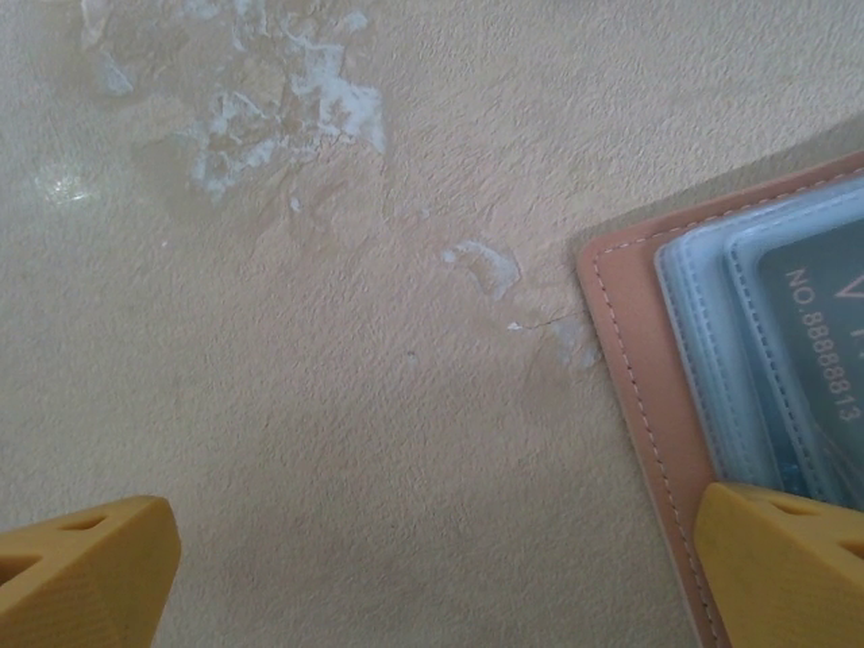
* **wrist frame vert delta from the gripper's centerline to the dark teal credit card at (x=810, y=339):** up 3 centimetres
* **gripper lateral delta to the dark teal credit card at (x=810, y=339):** right 6 centimetres
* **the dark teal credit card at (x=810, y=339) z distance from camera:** 8 centimetres
